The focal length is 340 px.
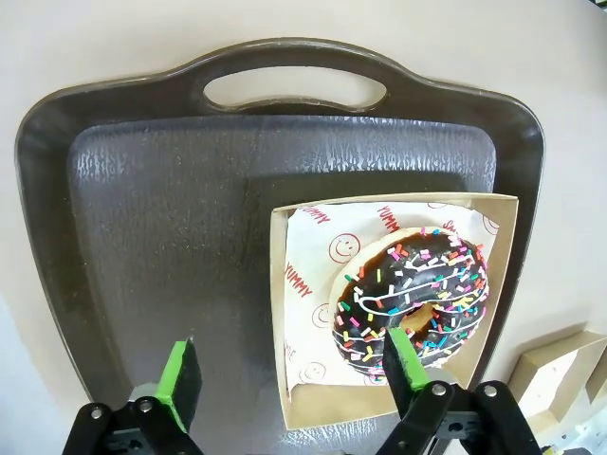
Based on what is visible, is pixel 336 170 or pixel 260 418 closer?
pixel 336 170

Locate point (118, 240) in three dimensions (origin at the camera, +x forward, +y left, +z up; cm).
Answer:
(17.4, 10.4, -0.5)

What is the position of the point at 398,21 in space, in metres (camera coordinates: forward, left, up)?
(0.153, -0.051, 0.112)

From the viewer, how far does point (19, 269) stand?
0.566ft

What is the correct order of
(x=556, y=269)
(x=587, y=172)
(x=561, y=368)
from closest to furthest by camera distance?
1. (x=587, y=172)
2. (x=556, y=269)
3. (x=561, y=368)

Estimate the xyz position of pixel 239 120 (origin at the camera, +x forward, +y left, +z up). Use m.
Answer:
(0.163, 0.032, 0.055)

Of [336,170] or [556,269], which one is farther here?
[556,269]

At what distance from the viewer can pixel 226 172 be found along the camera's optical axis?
0.171 m

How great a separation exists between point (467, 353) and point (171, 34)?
0.260m

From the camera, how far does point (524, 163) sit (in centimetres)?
17.3

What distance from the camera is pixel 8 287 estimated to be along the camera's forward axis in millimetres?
175

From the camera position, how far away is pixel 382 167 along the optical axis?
0.592 ft

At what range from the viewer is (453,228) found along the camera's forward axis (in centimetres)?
17.8

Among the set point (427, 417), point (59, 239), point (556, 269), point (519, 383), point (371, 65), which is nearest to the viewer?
point (427, 417)

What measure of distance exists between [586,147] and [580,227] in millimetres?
68

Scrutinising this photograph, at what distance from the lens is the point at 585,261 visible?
0.236 meters

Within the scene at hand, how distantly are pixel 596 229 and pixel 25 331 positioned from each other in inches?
18.80

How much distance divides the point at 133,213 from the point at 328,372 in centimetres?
15.6

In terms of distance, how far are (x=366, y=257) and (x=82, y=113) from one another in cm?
16.0

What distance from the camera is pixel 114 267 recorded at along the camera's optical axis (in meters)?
0.180

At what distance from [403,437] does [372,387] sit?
15.3cm

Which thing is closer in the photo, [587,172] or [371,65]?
[371,65]

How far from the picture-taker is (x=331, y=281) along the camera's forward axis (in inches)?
7.39
